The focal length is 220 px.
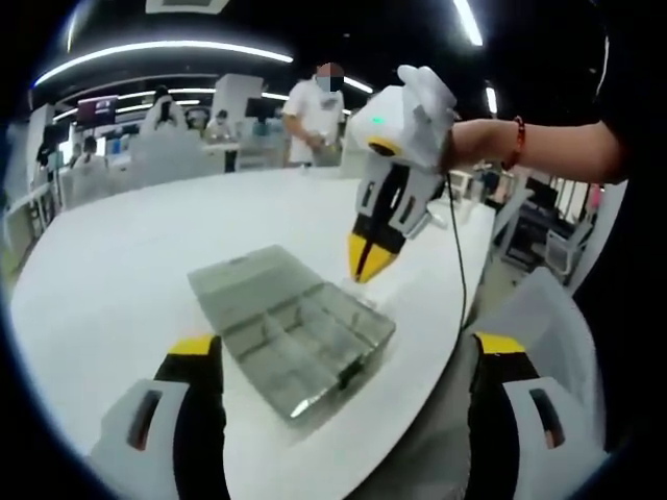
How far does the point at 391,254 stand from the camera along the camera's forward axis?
202 mm

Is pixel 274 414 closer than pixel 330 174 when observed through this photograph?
Yes

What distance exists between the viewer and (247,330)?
8.50 inches

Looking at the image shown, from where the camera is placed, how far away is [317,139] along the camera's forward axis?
54.13 inches

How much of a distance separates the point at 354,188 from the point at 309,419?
100.4cm

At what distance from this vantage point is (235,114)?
3718 millimetres

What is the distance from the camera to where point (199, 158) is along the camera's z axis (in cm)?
104.4

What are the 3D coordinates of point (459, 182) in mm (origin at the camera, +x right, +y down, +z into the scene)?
(676, -356, 1131)

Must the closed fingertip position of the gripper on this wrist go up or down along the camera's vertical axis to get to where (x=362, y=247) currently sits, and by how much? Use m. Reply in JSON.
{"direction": "up", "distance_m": 0.047}

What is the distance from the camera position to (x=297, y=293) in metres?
0.284

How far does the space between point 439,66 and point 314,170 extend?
3518mm

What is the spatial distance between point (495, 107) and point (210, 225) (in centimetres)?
481.9

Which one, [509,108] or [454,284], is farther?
[509,108]

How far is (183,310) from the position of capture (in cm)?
24.8

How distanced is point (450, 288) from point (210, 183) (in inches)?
38.36

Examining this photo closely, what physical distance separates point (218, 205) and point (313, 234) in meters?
0.345

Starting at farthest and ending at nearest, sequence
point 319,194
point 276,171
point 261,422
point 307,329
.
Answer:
1. point 276,171
2. point 319,194
3. point 307,329
4. point 261,422

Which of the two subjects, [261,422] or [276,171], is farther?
[276,171]

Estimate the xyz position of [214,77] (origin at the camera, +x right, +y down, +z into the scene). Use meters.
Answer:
(-2.755, -3.556, 3.104)

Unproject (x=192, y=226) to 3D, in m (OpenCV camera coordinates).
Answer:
(-0.382, -0.044, 0.466)

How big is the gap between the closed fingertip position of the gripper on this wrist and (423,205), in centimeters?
12.8

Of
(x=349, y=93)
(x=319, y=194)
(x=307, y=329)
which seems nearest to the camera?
(x=307, y=329)

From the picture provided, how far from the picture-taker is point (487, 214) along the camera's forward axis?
1201 millimetres

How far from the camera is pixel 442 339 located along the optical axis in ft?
0.946

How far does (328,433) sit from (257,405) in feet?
0.250

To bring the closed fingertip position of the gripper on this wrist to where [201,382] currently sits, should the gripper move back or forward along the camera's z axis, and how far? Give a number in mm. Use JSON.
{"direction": "back", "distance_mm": 62}

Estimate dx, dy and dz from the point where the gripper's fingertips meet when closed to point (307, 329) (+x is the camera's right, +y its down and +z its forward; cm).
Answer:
(-4.4, 6.3, 15.1)
